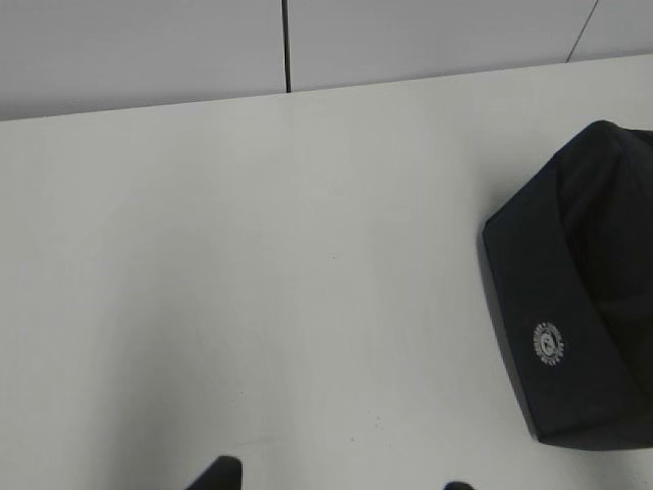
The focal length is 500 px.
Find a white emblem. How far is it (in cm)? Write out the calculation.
Location: (547, 339)
Endpoints: (549, 323), (549, 364)
Size in the image = 364 - 323 = 41 px
Physical size ≈ 3.5 cm
Depth = focal length * physical size / size in the image = 500 * 3.5 / 41 = 42.7 cm
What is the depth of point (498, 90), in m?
0.683
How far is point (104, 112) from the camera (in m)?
0.656
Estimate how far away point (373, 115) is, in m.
0.658
